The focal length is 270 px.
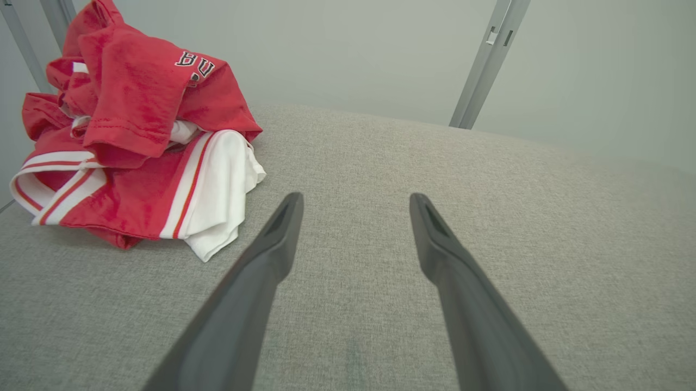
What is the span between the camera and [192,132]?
0.229 meters

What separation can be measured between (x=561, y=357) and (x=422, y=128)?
32.4 centimetres

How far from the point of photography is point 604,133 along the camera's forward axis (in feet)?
2.478

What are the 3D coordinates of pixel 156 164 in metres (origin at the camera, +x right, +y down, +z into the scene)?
(-0.162, -0.020, 0.222)

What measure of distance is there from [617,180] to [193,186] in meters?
0.543

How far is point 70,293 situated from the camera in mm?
160

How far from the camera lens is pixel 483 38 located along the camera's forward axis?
2.011 feet

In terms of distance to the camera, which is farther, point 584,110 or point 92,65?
point 584,110

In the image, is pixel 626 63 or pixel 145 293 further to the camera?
pixel 626 63

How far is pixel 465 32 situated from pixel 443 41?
1.95 inches

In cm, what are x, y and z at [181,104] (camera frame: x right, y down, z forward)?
(-12.7, -6.4, 20.0)

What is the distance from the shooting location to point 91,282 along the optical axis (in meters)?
0.167

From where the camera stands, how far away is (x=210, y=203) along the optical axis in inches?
7.97

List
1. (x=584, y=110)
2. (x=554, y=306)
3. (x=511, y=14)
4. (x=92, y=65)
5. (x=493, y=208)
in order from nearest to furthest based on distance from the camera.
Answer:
(x=92, y=65) < (x=554, y=306) < (x=493, y=208) < (x=511, y=14) < (x=584, y=110)

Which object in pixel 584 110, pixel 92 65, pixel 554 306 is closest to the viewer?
pixel 92 65

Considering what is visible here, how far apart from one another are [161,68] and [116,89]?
0.030 meters

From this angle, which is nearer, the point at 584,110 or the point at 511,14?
the point at 511,14

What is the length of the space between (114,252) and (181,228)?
2.08 inches

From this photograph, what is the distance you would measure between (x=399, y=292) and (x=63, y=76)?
12.11 inches

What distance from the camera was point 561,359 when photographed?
17.0cm

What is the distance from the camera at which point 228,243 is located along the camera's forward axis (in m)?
0.196

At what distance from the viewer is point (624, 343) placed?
18.0 centimetres

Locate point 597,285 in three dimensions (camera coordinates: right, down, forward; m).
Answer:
(0.211, 0.083, 0.214)
